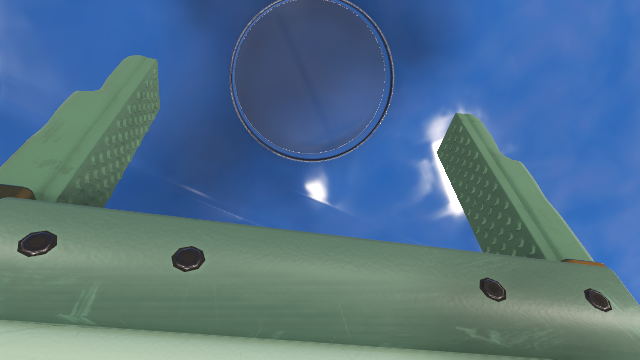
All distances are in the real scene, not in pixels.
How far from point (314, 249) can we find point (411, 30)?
0.19 metres

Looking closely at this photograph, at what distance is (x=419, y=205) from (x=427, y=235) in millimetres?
24

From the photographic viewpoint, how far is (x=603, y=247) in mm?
284

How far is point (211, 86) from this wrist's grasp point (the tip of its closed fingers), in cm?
8.9

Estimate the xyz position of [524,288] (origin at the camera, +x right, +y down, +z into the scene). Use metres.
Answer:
(0.036, 0.019, 0.069)

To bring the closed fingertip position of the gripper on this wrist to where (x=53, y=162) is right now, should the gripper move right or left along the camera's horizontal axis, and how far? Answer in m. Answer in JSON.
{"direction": "left", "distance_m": 0.055}

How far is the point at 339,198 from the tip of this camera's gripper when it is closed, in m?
0.10

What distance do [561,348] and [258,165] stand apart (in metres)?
0.19

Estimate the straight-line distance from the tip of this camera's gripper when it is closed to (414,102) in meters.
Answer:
0.10

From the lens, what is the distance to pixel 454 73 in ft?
0.75

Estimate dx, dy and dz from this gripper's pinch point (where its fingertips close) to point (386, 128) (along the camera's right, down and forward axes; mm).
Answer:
(43, -4, 85)

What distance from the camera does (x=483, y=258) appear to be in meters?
0.07

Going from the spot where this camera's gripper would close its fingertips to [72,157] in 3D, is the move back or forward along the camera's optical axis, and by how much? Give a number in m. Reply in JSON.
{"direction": "back", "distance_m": 0.061}

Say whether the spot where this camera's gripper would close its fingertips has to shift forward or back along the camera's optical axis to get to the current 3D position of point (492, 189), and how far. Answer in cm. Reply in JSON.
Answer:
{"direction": "back", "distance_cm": 2.9}

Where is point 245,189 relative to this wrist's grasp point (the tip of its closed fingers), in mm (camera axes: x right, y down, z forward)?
(-42, 33, 88)

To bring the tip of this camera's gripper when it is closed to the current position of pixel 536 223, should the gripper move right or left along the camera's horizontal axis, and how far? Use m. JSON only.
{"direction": "right", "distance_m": 0.062}

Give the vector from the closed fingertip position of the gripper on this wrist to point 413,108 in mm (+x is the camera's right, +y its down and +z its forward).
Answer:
(59, -16, 82)

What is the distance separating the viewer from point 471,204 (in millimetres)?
132

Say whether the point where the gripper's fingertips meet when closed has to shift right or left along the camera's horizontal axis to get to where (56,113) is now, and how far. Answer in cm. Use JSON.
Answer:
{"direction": "left", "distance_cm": 6.4}

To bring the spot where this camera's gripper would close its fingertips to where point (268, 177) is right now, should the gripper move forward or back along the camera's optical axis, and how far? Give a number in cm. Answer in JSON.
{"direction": "forward", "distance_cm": 8.7}
